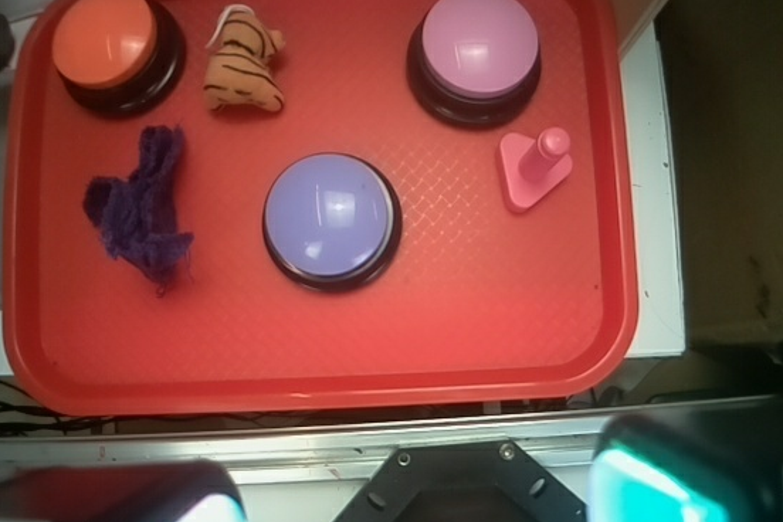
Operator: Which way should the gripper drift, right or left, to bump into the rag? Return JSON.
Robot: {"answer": "left"}
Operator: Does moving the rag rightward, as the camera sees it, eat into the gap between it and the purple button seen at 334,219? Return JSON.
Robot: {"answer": "yes"}
